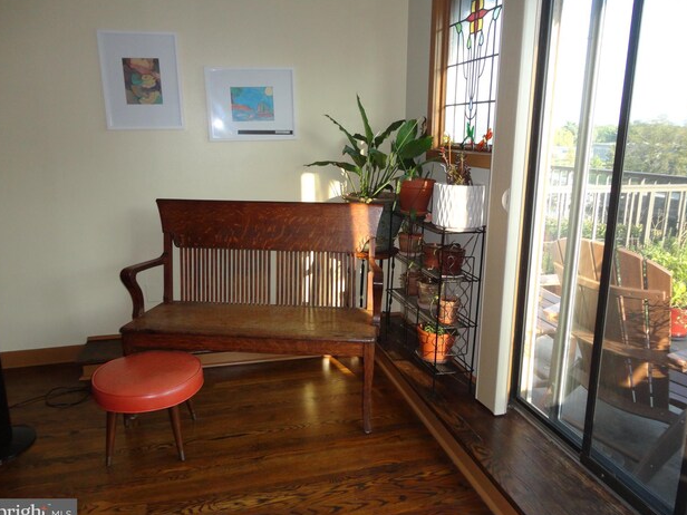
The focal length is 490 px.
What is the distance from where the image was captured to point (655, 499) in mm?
1587

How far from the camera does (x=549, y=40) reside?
6.42ft

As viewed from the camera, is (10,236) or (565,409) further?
(10,236)

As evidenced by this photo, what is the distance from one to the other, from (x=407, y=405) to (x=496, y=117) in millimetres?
1523

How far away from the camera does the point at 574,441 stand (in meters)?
1.94

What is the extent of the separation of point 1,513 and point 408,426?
1738 millimetres

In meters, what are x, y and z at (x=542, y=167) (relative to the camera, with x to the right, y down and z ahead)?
(0.83, -0.38, 2.06)

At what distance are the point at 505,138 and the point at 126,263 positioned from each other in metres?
2.45

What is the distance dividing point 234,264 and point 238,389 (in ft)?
2.35

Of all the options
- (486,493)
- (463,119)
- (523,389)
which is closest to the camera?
(486,493)

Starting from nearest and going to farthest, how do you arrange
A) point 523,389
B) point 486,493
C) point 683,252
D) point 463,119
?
point 683,252 → point 486,493 → point 523,389 → point 463,119

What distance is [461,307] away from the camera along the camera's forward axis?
2505 millimetres

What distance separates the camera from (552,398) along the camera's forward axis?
2118mm

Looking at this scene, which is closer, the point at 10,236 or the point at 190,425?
the point at 190,425

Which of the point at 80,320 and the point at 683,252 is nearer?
the point at 683,252

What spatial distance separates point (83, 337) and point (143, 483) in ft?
5.00

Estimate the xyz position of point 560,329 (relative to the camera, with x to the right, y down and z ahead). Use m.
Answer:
(0.90, 0.30, 2.04)

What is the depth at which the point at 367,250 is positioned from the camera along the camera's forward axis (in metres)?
2.75

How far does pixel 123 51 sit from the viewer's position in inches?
116

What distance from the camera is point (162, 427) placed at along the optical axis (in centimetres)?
246

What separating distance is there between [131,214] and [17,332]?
1.03 metres

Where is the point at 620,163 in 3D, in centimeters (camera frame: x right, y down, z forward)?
(93, -32, 165)

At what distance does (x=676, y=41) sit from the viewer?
4.89 ft
